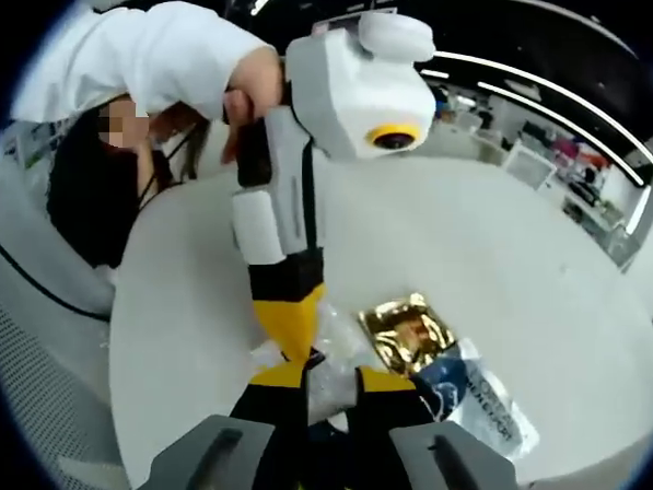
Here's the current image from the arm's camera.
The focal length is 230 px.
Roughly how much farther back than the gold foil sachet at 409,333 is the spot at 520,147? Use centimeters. Roughly 84.7 cm.
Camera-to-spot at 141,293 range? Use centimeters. Depth: 15.6 cm.
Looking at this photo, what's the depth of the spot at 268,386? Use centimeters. Roughly 7.4 cm from the viewpoint.
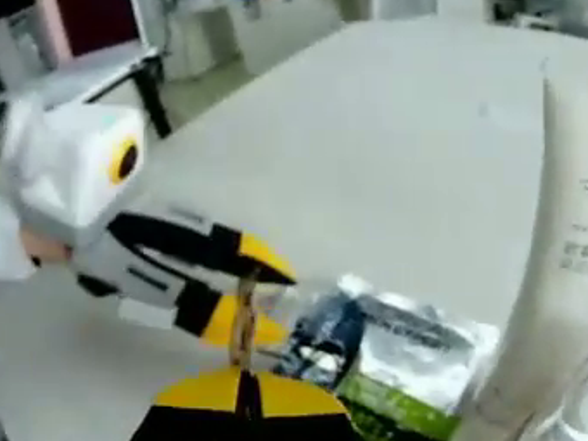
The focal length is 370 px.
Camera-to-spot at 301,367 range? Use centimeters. Depth: 21.8 cm.
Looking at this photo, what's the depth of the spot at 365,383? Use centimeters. Roughly 20.1 cm from the viewpoint.
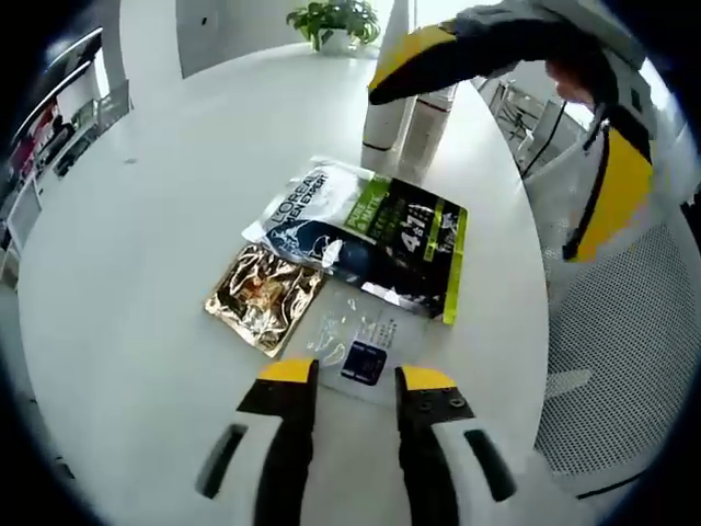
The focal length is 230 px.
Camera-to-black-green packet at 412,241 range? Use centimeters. Depth: 17.1 cm.
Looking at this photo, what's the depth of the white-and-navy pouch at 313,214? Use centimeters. Roughly 17.1 cm from the viewpoint.
